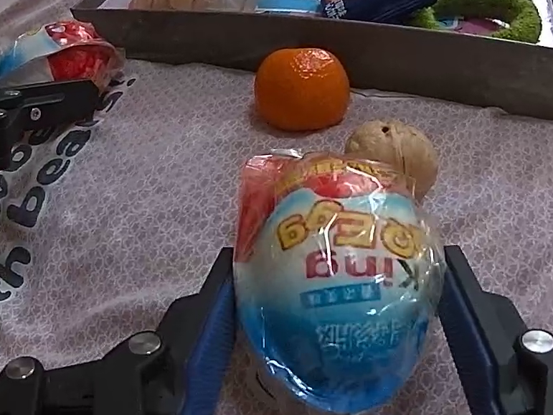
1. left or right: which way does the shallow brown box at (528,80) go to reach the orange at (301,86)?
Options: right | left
left
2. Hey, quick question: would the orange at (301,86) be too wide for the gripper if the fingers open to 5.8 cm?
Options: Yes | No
No
